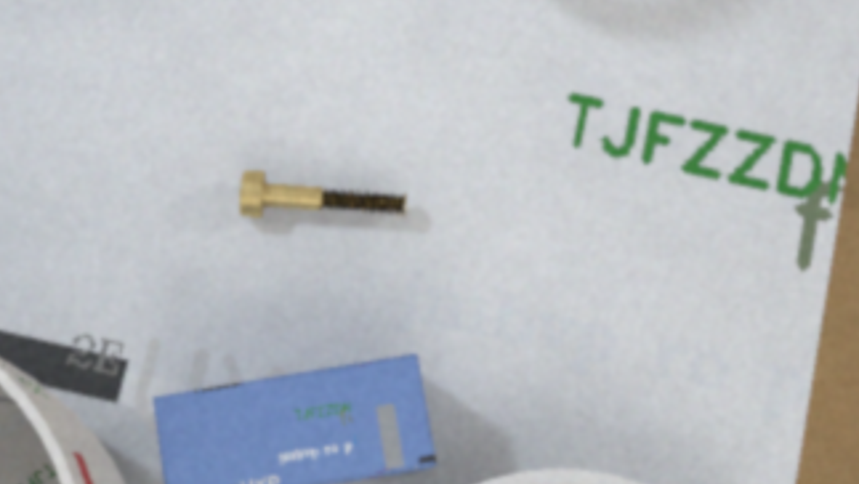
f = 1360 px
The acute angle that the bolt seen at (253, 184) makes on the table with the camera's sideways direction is 4°.
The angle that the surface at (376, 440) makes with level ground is 0°.
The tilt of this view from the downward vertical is 12°.
